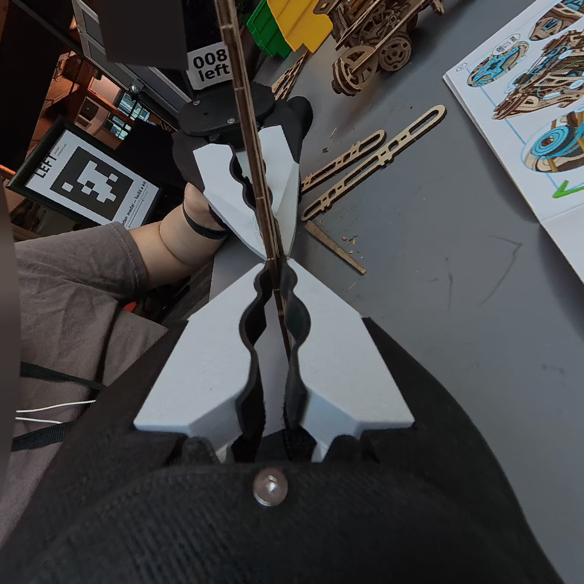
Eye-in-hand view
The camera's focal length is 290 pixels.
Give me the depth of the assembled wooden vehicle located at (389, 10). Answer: about 23.3 centimeters
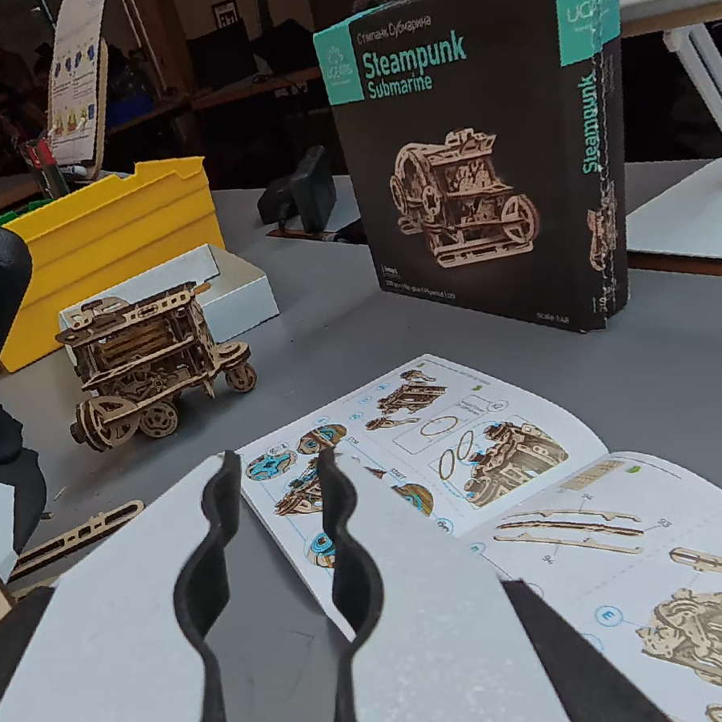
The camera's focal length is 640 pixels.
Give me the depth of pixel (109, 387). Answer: about 40.6 centimeters
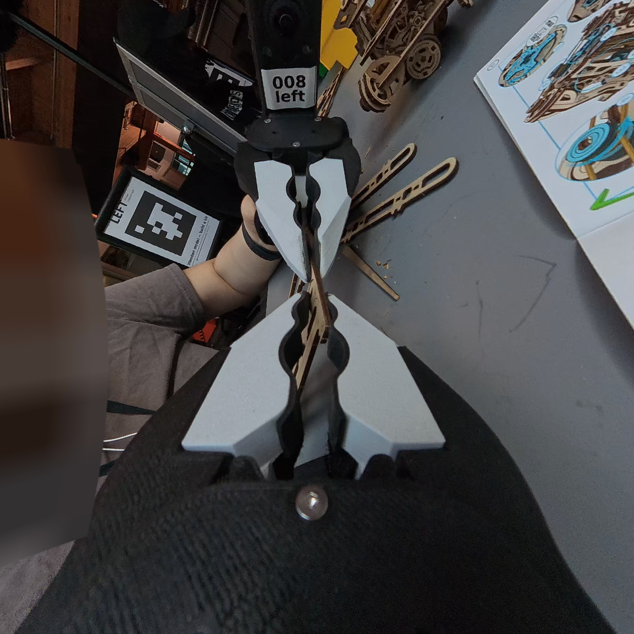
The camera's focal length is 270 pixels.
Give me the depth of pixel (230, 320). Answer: about 306.9 centimeters
